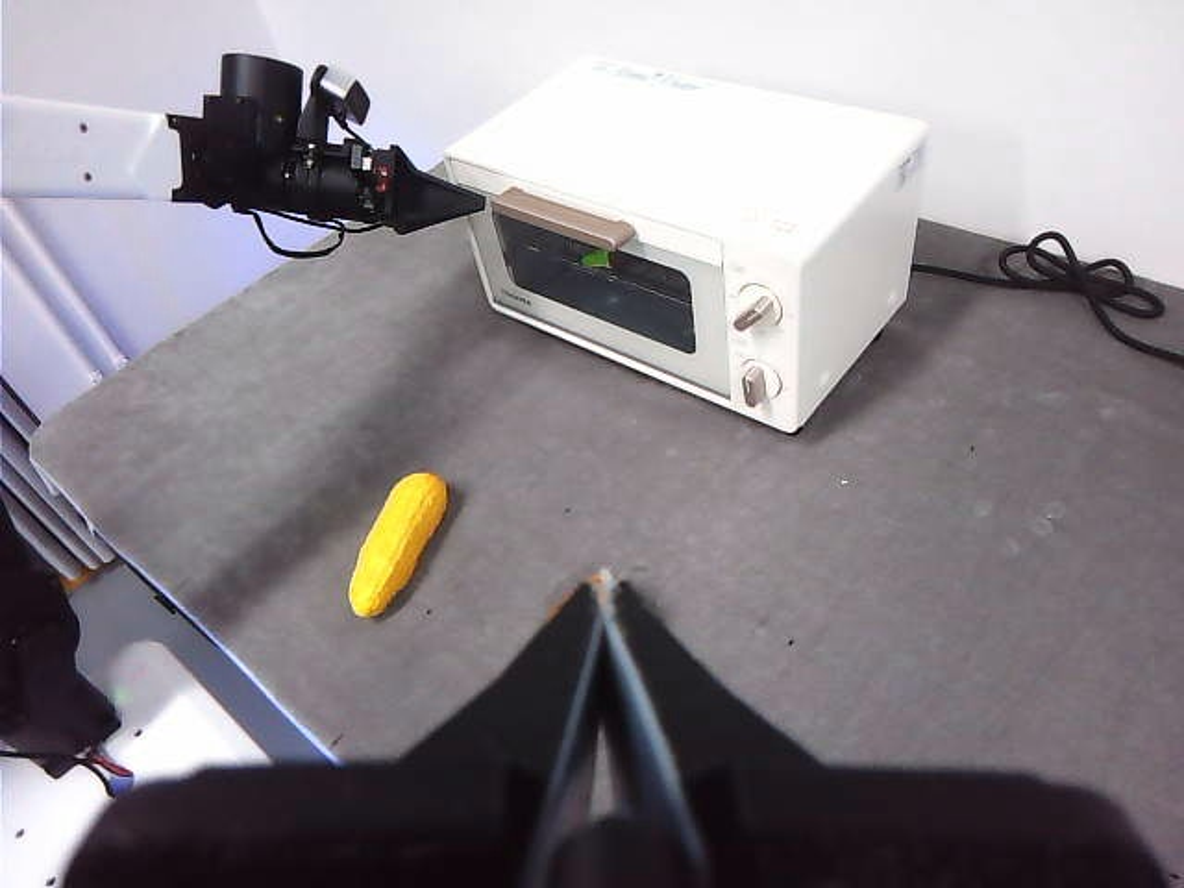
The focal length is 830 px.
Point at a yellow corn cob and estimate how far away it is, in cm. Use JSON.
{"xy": [400, 541], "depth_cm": 66.2}
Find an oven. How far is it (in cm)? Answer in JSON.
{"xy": [720, 185], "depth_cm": 63.7}
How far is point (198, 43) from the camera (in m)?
1.421
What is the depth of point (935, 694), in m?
0.558
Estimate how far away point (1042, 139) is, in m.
0.770
